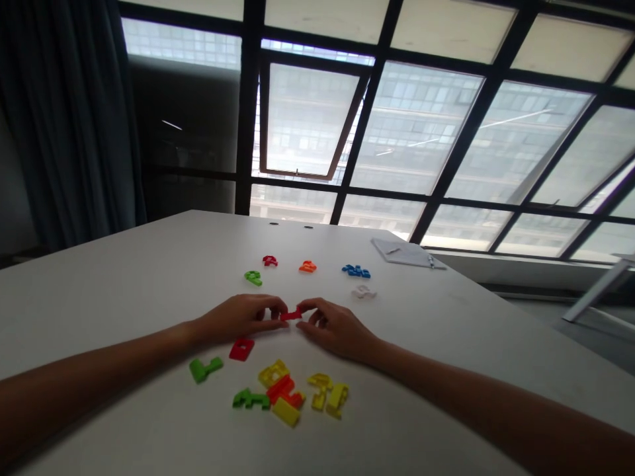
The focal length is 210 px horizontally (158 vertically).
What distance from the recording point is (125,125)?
46.79 inches

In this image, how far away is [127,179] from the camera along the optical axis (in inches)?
53.46

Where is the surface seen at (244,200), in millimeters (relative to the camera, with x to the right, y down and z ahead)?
(-609, -413, 1652)

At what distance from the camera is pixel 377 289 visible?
22.01 inches

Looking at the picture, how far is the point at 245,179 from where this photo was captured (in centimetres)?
158.8

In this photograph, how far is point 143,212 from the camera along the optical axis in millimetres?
1589

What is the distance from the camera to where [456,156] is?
167.6 centimetres

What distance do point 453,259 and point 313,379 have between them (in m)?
2.21

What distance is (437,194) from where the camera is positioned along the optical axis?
182.8cm

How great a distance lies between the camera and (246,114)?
137.3cm

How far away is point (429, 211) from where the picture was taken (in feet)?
6.36

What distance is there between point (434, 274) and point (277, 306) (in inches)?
22.55

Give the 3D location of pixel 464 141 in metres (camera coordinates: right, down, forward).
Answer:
(1.079, -0.952, 1.649)

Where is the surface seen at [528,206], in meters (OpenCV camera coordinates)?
(1.914, -0.381, 2.099)
